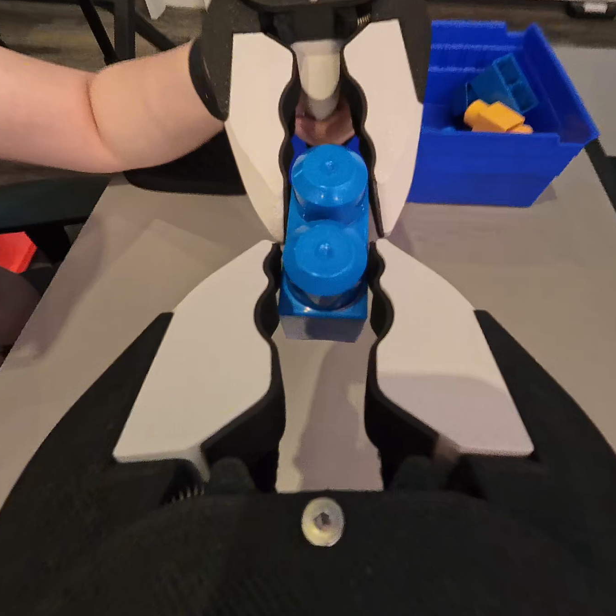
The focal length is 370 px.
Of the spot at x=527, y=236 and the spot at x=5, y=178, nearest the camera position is the spot at x=527, y=236.
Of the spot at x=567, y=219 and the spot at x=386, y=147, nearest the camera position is the spot at x=386, y=147.
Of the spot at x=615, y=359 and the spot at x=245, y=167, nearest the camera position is the spot at x=245, y=167.
